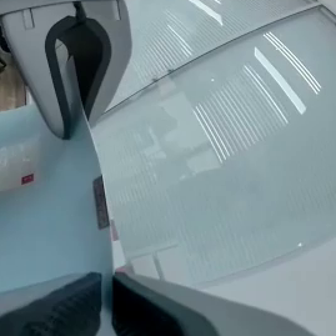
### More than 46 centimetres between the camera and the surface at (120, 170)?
yes

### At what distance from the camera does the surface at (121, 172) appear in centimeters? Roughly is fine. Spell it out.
one hundred two centimetres

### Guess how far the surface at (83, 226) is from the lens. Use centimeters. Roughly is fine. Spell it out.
twelve centimetres

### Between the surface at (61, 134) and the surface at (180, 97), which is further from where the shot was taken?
the surface at (180, 97)

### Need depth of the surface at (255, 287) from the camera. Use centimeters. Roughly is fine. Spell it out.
seventy-five centimetres

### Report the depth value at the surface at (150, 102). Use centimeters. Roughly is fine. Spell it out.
one hundred nine centimetres

